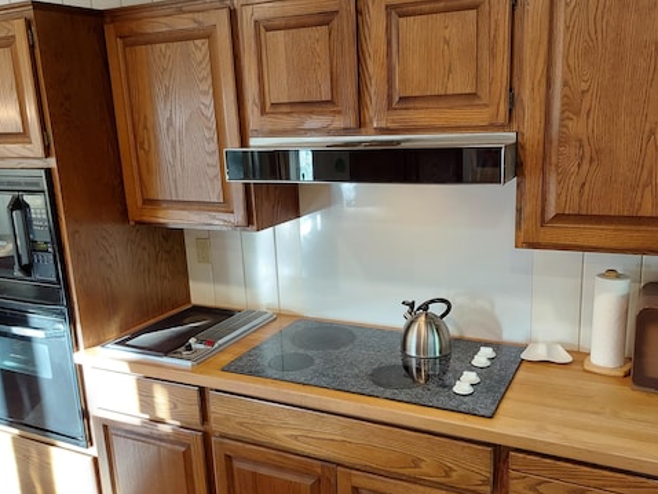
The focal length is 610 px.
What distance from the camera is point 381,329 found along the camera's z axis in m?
2.27

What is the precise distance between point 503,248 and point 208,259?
48.6 inches

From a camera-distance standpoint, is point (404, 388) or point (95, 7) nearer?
point (404, 388)

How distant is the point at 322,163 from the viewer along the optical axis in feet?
5.61

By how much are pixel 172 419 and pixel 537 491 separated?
46.0 inches

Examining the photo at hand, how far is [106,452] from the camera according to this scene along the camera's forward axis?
88.1 inches

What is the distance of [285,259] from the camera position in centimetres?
244

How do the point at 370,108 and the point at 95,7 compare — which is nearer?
the point at 370,108

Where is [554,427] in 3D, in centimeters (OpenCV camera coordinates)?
(57, 46, 155)

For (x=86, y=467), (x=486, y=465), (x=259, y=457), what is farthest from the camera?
(x=86, y=467)

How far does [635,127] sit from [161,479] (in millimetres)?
1843

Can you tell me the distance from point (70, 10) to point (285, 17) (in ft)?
2.47

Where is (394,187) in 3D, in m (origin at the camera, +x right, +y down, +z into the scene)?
(0.23, -0.21, 2.16)

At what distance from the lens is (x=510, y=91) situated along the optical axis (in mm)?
1626

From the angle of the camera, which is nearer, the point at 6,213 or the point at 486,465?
the point at 486,465

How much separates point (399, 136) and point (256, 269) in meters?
0.98

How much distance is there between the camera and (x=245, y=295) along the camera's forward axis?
2.58 m

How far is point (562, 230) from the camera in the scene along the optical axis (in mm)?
1656

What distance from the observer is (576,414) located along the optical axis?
161 cm

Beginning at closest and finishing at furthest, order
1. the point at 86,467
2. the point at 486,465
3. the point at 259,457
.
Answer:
the point at 486,465 → the point at 259,457 → the point at 86,467

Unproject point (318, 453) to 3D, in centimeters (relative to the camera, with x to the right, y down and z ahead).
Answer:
(-3, 61, 181)

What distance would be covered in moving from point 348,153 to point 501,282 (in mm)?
759

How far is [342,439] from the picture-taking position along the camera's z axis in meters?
1.76
